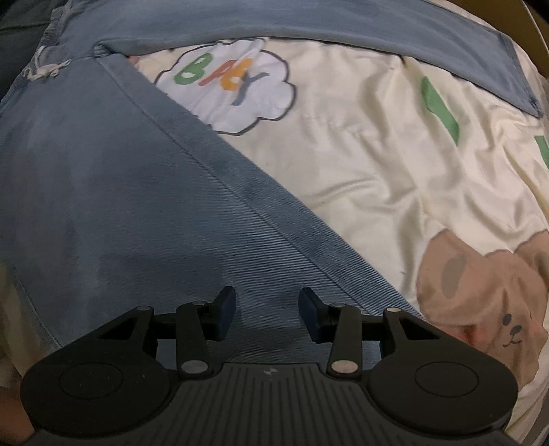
The Euclidean distance from the spot at pixel (441, 48) to the lettered cloud at (233, 85) measures 26 cm.
The camera's distance to the cream bedsheet at (377, 154) comes out to 17 cm.
Seen from the camera, the spot at pixel (180, 31) lies at a depth of 21 cm.
The spot at pixel (231, 389) sits 5 cm from the camera.
The lettered cloud at (233, 85) sits 19 cm from the camera.
